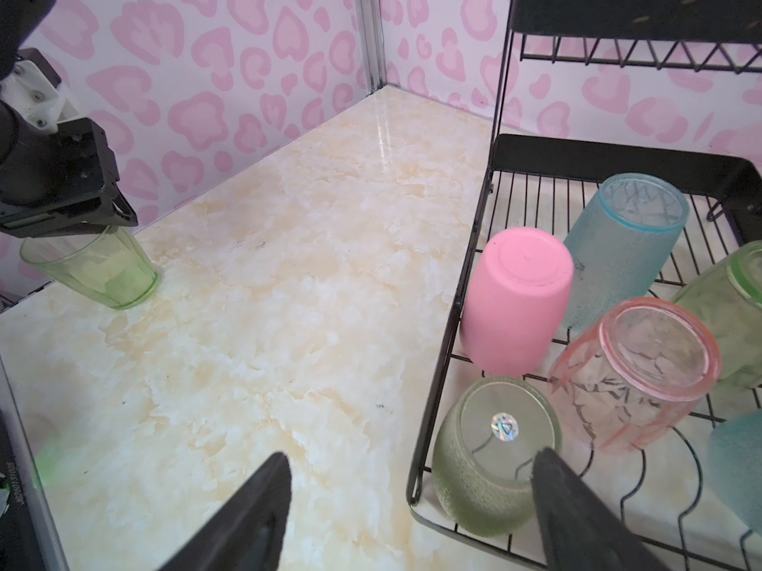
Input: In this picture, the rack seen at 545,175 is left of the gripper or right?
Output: For the rack seen at 545,175, it's right.
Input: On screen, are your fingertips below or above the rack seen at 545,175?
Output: The fingertips appear below the rack seen at 545,175 in the picture.
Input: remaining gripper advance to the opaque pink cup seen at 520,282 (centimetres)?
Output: Roughly 12.4 centimetres ahead of the tips.
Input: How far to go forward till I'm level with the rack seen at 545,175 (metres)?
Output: Something like 0.388 metres.
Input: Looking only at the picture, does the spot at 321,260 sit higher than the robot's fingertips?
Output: Yes.
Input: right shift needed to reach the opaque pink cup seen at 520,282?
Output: yes
